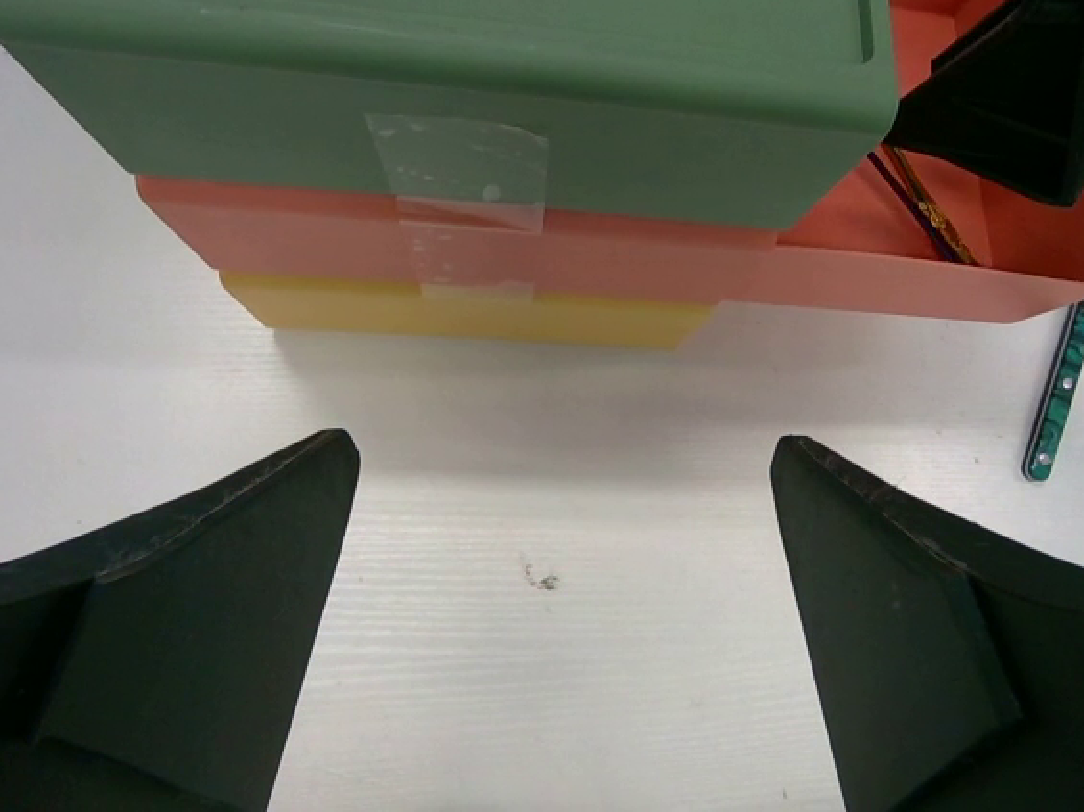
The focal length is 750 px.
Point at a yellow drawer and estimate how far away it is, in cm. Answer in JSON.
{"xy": [463, 306], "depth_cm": 30.3}
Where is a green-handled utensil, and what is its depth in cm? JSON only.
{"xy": [1060, 386], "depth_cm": 39.6}
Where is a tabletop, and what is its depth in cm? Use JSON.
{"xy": [561, 659], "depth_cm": 33.3}
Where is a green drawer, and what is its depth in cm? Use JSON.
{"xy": [463, 6], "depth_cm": 16.1}
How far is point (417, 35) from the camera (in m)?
0.157
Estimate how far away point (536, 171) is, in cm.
19.7
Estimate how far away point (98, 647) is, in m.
0.073
